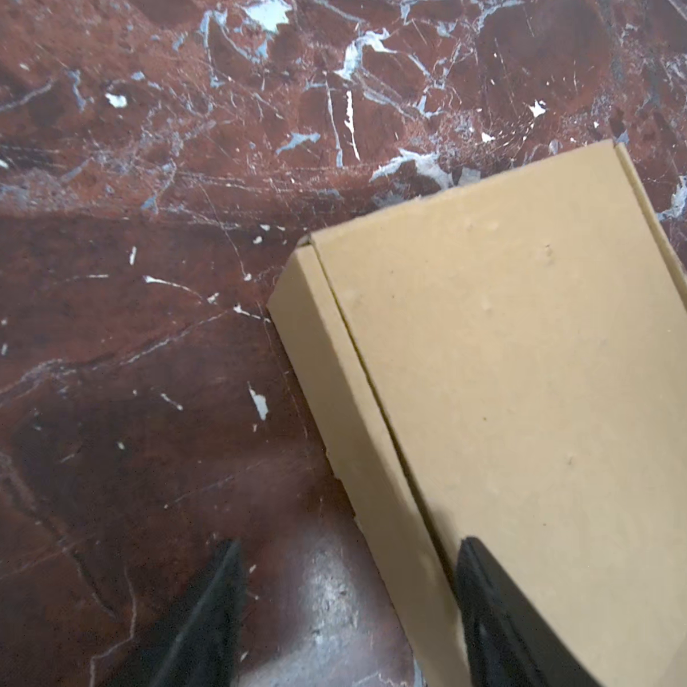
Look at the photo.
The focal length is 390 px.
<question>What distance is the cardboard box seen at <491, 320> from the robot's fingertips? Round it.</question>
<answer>~8 cm</answer>
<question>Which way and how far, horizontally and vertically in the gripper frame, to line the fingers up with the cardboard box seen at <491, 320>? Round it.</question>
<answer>right by 4 cm, up by 4 cm</answer>
